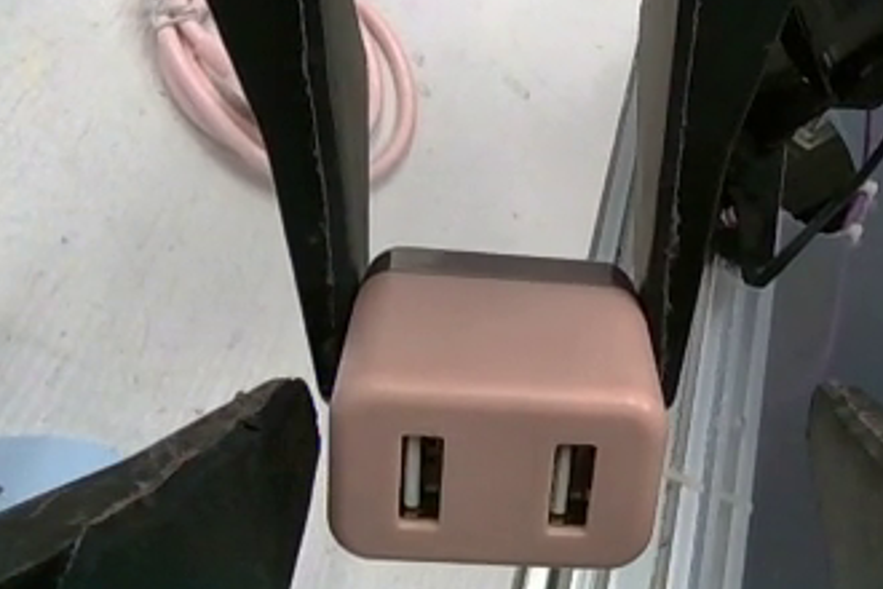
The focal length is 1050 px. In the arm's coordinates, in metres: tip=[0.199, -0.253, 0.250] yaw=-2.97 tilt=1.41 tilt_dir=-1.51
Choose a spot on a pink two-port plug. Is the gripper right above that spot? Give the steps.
Pink two-port plug: pixel (493, 459)
Where the gripper would land: (557, 406)
Offset right in the picture ~ -0.018 m
Offset up in the picture ~ -0.015 m
Picture right, in the arm's axes = (cos(yaw), sin(yaw)) = (cos(-2.97), sin(-2.97)) = (-0.985, -0.171)
Picture up, in the arm's axes = (-sin(yaw), cos(yaw)) = (0.171, -0.985)
Move = offset right * picture right + offset up * picture up = -0.018 * (-0.985, -0.171) + (-0.015) * (0.171, -0.985) = (0.015, 0.018) m
New position = tip + move = (0.199, -0.253) + (0.015, 0.018) = (0.214, -0.235) m
Length of the move = sqrt(0.015**2 + 0.018**2) = 0.023 m
Lined up (within 0.02 m)? 0.023 >= 0.02, so no
